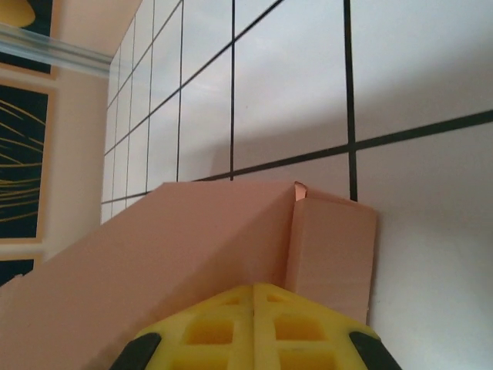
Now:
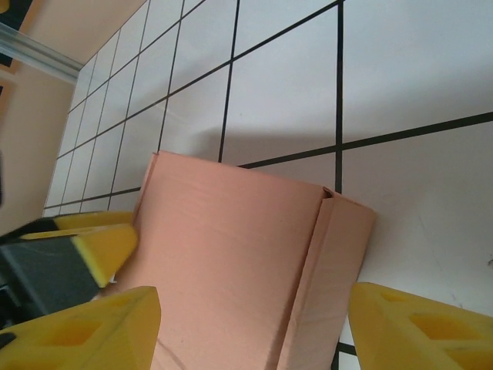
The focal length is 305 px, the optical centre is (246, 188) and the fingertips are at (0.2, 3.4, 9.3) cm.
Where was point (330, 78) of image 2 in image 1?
[338, 55]
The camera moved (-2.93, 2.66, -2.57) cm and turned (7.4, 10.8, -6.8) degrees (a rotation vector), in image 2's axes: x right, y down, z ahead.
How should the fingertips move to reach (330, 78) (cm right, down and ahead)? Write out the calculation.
In image 1: (338, 55)
Lens distortion: small
Corrected for the turn = (338, 55) rotated by (-7.4, -10.8, 6.8) degrees = (287, 111)
Disparity in x = 287 - 330 = -43 px
Pixels from centre = 287 - 246 = 41 px
Depth = (focal length × move right - pixels from centre × move ahead) / disparity = (305 × (-2.93) - 41 × (-2.57)) / (-43) = (-893.65 - (-105.37)) / (-43) = -788.28 / (-43) = 18.3 cm
Right of the camera = (x - centre x) × depth / focal length = (330 - 246) × 18.3 / 305 = 5.0 cm
Down from the camera = (y - centre y) × depth / focal length = (78 - 188) × 18.3 / 305 = -6.6 cm
Offset = (right, down, depth) - fingertips = (5.0, -6.6, 18.3) - (0.2, 3.4, 9.3) = (4.8, -10.0, 9.0) cm
If I closed now, would that point be between the fingertips? no
